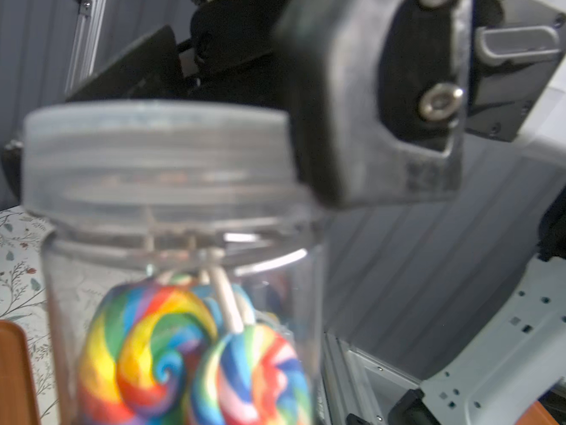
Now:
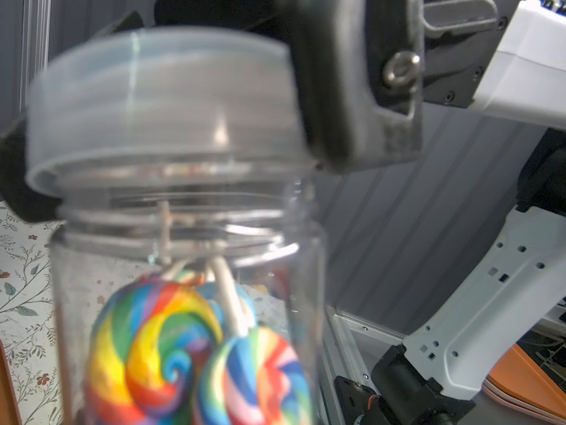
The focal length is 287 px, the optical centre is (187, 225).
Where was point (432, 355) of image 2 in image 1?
[452, 404]
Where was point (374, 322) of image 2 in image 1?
[390, 363]
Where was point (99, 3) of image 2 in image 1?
[146, 28]
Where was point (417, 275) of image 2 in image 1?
[438, 319]
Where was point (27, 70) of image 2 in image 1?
[72, 82]
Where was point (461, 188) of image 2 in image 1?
[488, 235]
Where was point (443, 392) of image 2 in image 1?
out of view
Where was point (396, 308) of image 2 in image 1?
[414, 351]
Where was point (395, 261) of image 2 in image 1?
[415, 302]
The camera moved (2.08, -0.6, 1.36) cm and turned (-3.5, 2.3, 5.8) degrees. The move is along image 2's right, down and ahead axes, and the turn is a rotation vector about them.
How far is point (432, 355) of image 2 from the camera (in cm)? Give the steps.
In image 1: (452, 404)
Lens distortion: small, but non-square pixels can throw off triangulation
Estimated depth ≈ 31.6 cm
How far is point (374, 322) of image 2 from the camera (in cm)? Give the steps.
In image 1: (390, 363)
Lens distortion: small, but non-square pixels can throw off triangulation
Estimated depth ≈ 67.0 cm
